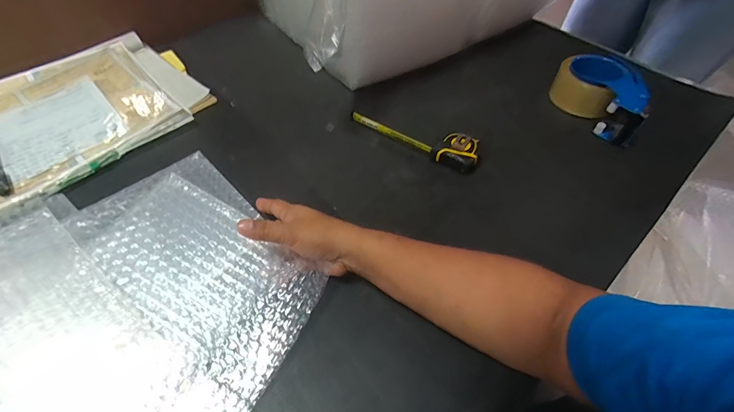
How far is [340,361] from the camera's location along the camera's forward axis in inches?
13.12

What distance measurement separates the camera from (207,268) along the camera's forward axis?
0.364 metres

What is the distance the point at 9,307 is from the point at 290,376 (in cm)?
25.3

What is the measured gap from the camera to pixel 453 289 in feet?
1.035

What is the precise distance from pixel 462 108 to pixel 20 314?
57.7 cm

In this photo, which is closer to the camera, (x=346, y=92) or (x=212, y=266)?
(x=212, y=266)

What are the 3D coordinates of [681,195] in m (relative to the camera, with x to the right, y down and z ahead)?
(0.678, -0.022, 0.753)

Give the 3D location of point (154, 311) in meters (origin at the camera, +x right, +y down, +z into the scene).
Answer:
(-0.203, 0.101, 0.333)

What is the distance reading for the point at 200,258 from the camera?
36.7 cm

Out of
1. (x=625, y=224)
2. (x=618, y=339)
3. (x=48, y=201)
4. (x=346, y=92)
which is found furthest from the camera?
(x=346, y=92)

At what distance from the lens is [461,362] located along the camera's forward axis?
1.122 ft

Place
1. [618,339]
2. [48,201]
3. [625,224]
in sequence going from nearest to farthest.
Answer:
1. [618,339]
2. [48,201]
3. [625,224]

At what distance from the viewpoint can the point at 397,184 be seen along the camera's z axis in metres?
0.476

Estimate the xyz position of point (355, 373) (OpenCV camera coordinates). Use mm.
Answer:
(-11, 158, 329)

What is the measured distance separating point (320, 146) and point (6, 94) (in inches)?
19.14

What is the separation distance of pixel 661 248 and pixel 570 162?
0.160m

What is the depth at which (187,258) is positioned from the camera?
364 mm

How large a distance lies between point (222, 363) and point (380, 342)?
0.149m

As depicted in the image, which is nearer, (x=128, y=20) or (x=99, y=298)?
(x=99, y=298)

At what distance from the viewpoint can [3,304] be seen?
0.307 m

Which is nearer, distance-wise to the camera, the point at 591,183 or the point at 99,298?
the point at 99,298

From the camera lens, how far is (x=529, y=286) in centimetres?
29.9

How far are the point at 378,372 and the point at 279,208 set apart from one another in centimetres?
19.6
